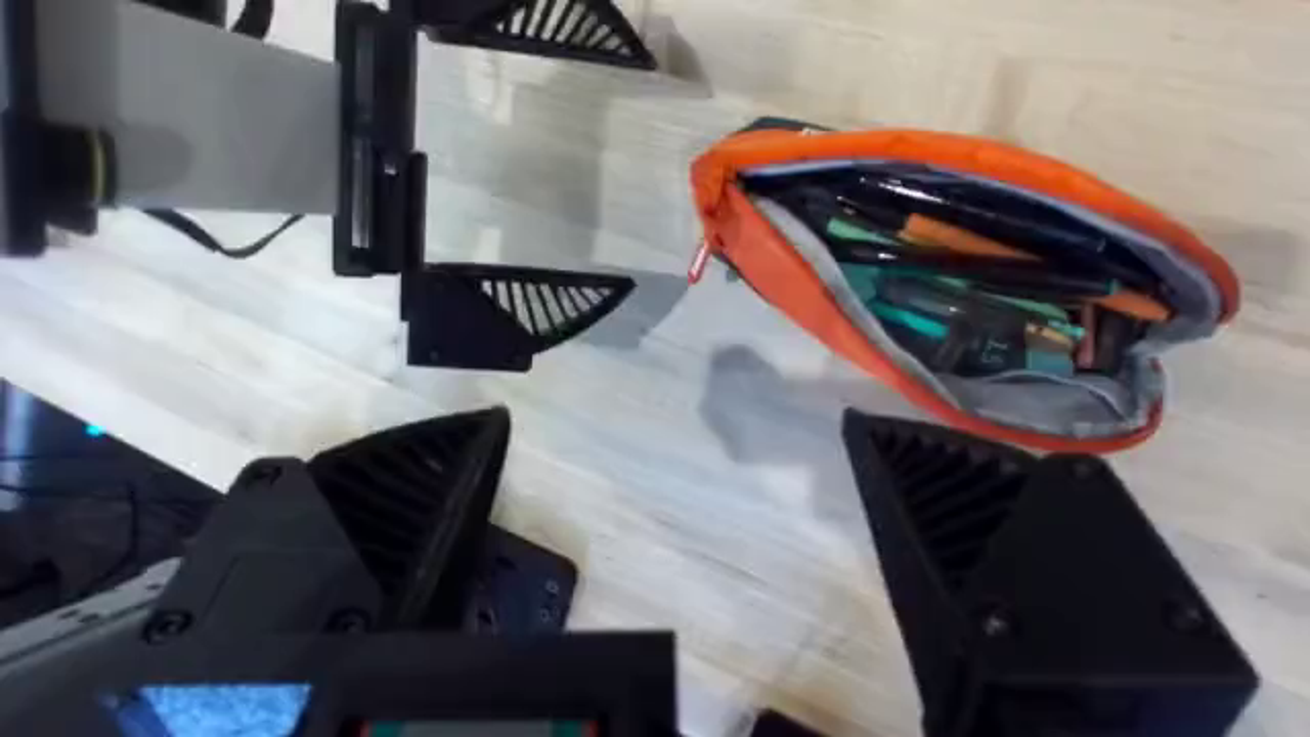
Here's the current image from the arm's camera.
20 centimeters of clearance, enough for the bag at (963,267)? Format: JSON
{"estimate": true}
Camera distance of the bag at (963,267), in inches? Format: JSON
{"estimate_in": 13.0}
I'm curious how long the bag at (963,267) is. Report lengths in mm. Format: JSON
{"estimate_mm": 210}
